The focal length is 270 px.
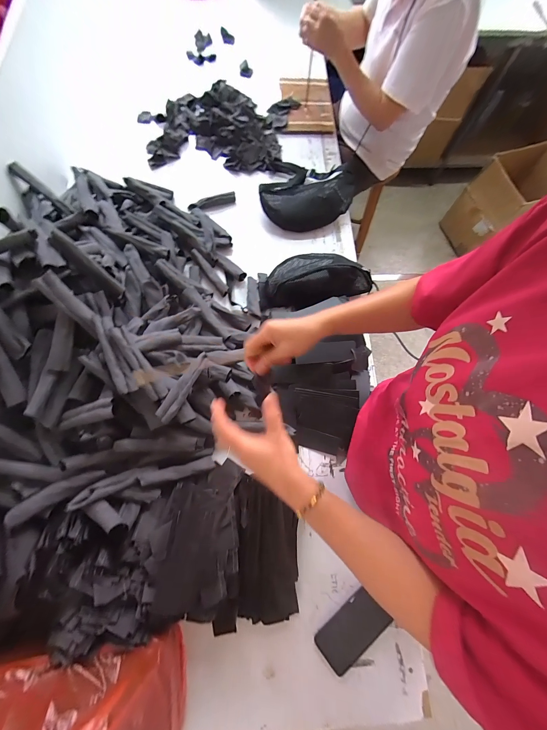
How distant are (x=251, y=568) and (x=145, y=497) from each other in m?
0.240

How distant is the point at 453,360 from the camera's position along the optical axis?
281 millimetres

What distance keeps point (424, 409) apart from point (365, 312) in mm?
195

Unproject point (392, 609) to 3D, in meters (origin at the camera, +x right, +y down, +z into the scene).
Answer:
(0.130, 0.267, 0.299)

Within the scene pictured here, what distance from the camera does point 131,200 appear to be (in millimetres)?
734

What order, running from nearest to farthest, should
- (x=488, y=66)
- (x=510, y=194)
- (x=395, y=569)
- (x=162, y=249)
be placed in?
(x=395, y=569)
(x=162, y=249)
(x=488, y=66)
(x=510, y=194)

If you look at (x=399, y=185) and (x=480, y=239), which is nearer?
(x=480, y=239)

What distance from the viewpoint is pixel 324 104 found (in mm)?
1004

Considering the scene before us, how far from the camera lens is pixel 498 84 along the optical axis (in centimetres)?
139.6

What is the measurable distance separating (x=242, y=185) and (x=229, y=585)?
1108 mm

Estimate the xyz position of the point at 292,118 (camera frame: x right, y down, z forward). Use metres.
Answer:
(0.071, -0.896, 0.995)

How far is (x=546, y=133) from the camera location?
1.668 meters

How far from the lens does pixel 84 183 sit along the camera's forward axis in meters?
0.744

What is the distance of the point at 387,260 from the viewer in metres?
1.863

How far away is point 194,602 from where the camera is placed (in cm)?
48.5

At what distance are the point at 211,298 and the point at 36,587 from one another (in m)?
0.642

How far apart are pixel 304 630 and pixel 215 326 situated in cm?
66.2

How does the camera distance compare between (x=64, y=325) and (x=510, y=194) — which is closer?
(x=64, y=325)

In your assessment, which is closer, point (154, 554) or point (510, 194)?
point (154, 554)

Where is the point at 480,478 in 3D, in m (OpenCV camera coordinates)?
(0.174, 0.095, 0.230)

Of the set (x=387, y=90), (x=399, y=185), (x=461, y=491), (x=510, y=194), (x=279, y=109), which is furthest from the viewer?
(x=399, y=185)

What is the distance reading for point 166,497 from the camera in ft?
1.801

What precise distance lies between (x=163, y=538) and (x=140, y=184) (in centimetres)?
93.2
